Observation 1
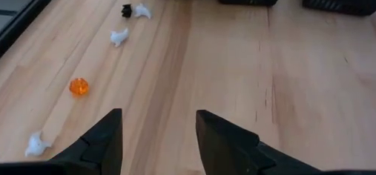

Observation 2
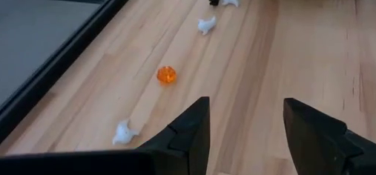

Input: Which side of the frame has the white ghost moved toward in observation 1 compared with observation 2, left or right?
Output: left
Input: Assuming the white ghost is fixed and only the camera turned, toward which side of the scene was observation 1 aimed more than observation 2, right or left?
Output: right
